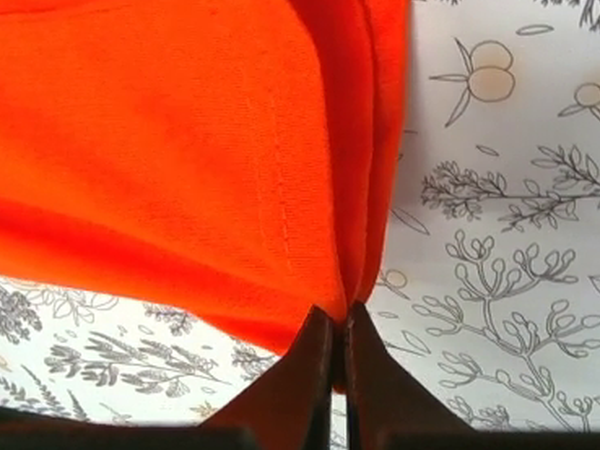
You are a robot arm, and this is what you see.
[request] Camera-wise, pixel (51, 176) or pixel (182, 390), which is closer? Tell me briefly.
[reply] Pretty sure it's pixel (51, 176).
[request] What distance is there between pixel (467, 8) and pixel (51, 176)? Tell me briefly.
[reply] Just about 0.145m.
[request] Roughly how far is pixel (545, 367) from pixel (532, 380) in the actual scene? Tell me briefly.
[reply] About 0.008m apart.
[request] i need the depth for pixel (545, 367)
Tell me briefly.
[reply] Maybe 0.190m.
